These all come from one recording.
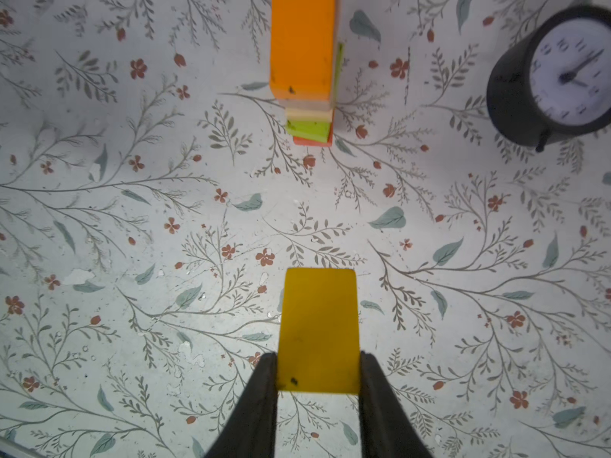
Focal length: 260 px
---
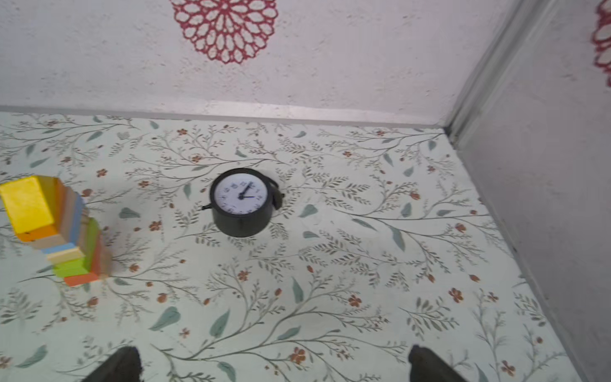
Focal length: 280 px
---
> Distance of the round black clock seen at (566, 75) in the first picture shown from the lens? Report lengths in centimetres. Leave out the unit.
18.3
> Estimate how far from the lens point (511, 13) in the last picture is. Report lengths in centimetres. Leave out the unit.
48.3
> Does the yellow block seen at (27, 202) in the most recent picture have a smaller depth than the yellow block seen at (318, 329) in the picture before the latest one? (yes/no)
No.
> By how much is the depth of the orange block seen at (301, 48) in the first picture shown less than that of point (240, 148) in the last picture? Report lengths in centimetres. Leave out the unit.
37.1
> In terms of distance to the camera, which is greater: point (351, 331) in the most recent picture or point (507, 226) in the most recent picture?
point (507, 226) in the most recent picture
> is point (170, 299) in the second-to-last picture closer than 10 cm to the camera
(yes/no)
No.
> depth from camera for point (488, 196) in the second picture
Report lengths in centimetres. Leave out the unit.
54.3
